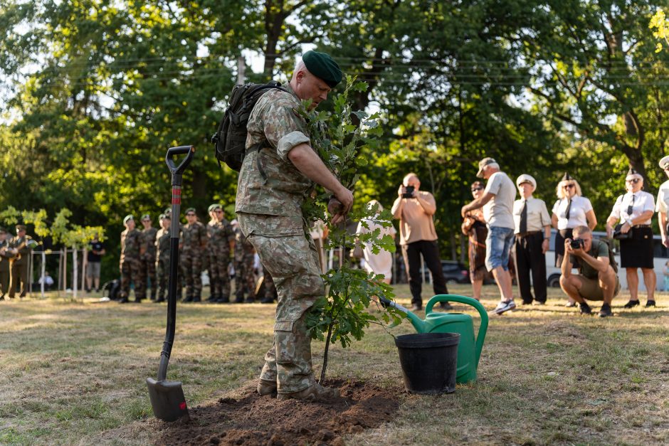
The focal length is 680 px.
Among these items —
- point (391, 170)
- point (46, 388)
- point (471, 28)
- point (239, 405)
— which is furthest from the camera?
point (391, 170)

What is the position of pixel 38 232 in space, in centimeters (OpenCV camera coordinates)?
(-782, 24, 1806)

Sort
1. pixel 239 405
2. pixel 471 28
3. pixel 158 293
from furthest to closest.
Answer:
pixel 471 28 → pixel 158 293 → pixel 239 405

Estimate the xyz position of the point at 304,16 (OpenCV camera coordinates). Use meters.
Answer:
(-1.10, -7.69, 25.44)

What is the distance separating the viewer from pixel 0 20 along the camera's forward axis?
2558 cm

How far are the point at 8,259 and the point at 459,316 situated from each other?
56.4 ft

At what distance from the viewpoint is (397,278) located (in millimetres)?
29250

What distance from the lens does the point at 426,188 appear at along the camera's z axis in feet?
99.5

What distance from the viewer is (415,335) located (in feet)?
15.4

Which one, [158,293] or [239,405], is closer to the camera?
[239,405]

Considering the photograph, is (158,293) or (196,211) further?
(196,211)

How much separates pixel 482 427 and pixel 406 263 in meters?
6.65

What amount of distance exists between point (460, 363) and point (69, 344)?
4.94 metres

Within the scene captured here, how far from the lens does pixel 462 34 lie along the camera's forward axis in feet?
75.0

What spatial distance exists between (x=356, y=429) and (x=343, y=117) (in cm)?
206

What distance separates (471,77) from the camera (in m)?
23.8

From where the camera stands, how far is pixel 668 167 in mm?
9359

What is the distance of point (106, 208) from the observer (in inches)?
1181

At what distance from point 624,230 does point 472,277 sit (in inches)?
96.8

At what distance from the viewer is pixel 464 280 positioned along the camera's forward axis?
29.2 m

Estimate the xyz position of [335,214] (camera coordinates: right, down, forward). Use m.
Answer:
(0.01, -0.06, 4.44)

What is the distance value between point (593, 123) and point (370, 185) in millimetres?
9578

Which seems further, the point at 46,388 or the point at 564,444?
the point at 46,388
